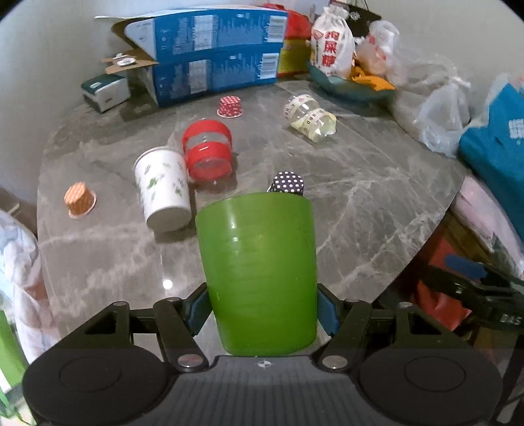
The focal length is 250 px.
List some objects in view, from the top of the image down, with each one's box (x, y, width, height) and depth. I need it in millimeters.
- white plastic bag: [311, 5, 44, 74], 399 mm
- blue cardboard box: [106, 6, 181, 100], 353 mm
- white plastic bag: [356, 20, 44, 58], 405 mm
- white plastic bag: [389, 52, 82, 105], 420 mm
- teal plate: [308, 64, 88, 39], 456 mm
- small green white box: [81, 74, 49, 39], 389 mm
- clear plastic bottle: [284, 94, 52, 48], 359 mm
- red polka dot cup: [217, 96, 25, 22], 400 mm
- white paper cup: [134, 146, 58, 86], 239 mm
- black polka dot cup: [268, 171, 36, 25], 290 mm
- orange paper baking cup: [64, 182, 32, 36], 255 mm

